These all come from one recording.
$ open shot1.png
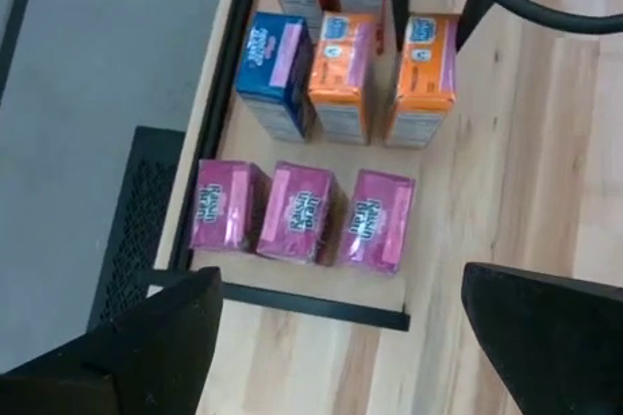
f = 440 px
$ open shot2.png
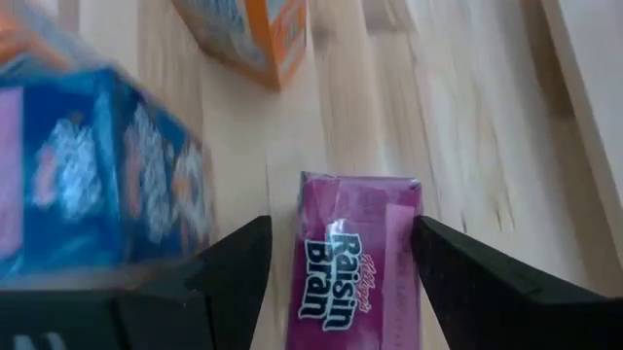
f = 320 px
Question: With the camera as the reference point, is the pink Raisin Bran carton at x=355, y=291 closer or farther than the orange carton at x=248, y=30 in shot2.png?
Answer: Closer.

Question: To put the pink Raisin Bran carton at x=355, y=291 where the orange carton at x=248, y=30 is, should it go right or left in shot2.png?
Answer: Left.

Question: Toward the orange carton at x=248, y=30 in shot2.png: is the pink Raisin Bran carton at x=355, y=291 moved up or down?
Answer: Up.

